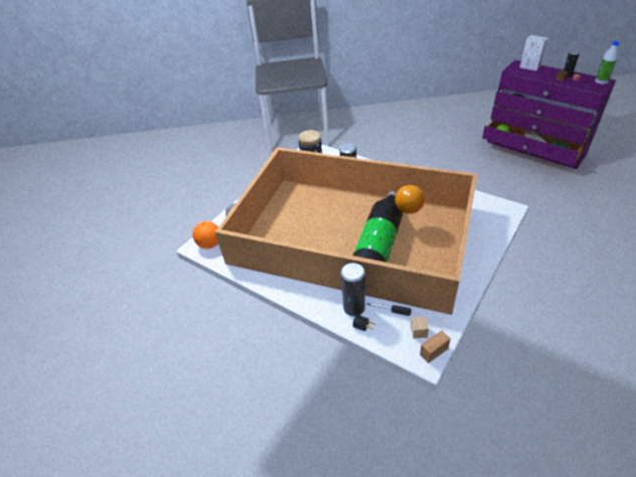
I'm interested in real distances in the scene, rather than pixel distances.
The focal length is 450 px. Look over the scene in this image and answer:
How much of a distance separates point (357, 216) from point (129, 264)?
1533 millimetres

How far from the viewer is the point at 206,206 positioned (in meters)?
2.678

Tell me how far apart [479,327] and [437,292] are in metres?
1.043

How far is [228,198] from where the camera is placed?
8.919 feet

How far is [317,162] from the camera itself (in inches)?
54.33

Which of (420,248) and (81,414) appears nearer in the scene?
(420,248)

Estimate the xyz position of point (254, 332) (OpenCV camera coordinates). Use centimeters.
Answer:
(-28.0, 41.6, 200.0)

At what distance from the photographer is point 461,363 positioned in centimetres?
182.0

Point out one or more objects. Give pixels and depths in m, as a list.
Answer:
- bottle (380, 230): 1.146 m
- charger (362, 323): 1.020 m
- block (434, 347): 0.948 m

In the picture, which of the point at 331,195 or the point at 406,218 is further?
the point at 331,195

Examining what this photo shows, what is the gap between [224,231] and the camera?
1142 millimetres

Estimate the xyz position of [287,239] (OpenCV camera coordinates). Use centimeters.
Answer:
(-8.6, 0.4, 127.2)

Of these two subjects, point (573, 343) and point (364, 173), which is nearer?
point (364, 173)

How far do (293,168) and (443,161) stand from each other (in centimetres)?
166.3

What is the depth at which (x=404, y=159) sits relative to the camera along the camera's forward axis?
2874mm

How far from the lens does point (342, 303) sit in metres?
1.099

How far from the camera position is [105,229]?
2594mm

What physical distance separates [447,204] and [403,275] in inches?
15.85
